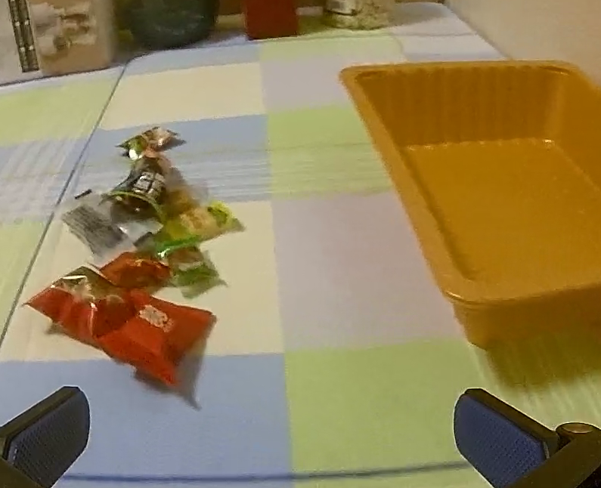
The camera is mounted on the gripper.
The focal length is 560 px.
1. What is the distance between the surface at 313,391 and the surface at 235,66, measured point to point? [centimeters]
45.6 cm
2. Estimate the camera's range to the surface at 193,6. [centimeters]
66.7 cm
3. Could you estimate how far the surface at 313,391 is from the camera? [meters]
0.272 m
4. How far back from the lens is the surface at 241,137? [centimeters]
48.7 cm
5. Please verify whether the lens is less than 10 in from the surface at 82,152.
no
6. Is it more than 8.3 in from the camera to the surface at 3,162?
yes
